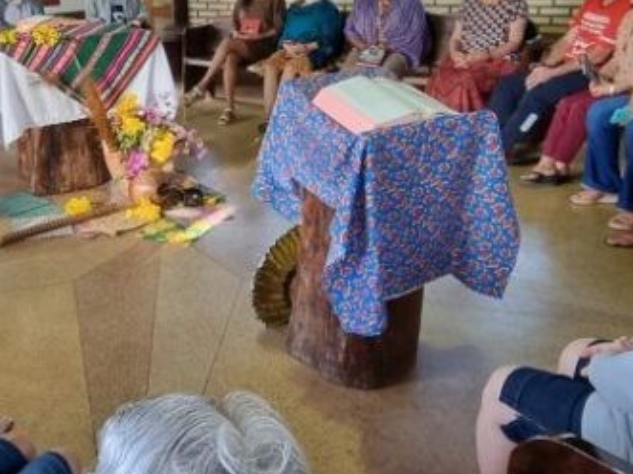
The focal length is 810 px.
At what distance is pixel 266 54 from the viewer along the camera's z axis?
6.35m

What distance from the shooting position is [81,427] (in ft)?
7.77

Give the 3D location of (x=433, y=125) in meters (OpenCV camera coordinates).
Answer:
(0.30, -0.32, 2.47)

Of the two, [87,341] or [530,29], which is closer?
[87,341]

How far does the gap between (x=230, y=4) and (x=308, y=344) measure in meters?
6.09

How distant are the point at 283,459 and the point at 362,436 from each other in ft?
5.81

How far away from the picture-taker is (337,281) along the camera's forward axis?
2.53m

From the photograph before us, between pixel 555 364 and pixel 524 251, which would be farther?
pixel 524 251

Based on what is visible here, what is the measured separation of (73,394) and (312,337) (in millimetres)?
814

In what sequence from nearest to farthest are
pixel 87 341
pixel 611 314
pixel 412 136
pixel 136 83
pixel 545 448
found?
pixel 545 448, pixel 412 136, pixel 87 341, pixel 611 314, pixel 136 83

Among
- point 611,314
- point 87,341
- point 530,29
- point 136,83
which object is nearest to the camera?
point 87,341

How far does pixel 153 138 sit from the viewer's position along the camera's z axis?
421 cm

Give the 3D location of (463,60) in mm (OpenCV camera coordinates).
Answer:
(856, -1118, 5495)

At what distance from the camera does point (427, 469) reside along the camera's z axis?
7.82 feet

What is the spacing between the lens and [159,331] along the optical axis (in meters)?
2.98

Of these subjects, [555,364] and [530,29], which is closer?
[555,364]

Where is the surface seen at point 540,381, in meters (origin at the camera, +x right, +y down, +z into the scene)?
(0.45, 0.31, 1.93)

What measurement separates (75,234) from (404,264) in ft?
6.29

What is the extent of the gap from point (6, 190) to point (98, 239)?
1019mm

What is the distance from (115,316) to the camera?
3063 millimetres

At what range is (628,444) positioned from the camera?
5.61 feet

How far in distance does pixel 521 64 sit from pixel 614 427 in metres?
4.02

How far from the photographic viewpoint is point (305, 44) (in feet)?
19.6
